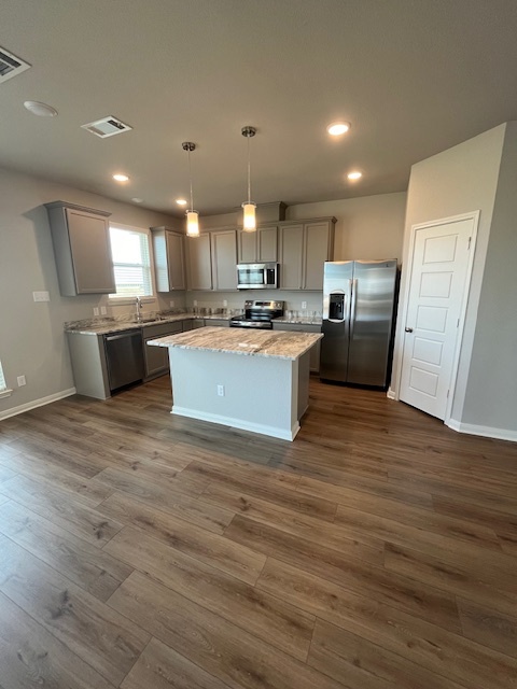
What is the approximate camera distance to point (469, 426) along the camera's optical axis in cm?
289

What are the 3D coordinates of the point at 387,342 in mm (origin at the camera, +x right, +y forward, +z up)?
(1766, 3865, 22)

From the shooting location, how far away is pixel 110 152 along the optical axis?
283cm

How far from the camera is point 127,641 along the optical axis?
4.06ft

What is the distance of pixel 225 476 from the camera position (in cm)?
227

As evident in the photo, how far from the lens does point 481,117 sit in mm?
2270

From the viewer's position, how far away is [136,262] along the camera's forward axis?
4.90m

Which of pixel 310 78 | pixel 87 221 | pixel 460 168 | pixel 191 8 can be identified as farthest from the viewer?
pixel 87 221

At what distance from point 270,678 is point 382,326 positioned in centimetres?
356

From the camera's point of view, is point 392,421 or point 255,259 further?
point 255,259

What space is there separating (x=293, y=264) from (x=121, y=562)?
13.9ft

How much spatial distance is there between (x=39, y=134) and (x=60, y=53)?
1.16 meters

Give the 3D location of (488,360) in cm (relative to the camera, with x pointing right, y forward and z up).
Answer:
(223, 273, -15)

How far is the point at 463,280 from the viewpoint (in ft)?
9.15

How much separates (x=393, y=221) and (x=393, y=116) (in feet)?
7.55

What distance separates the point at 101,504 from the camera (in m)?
2.01

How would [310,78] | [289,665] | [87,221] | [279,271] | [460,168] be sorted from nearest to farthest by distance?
[289,665] < [310,78] < [460,168] < [87,221] < [279,271]

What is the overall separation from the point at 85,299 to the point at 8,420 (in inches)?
70.5

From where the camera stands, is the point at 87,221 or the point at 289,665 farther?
the point at 87,221

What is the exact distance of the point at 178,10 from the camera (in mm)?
1363

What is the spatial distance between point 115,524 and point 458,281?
360 centimetres

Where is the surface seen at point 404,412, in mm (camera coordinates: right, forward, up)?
(1735, 3350, -813)

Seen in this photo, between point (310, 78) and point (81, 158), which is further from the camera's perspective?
point (81, 158)
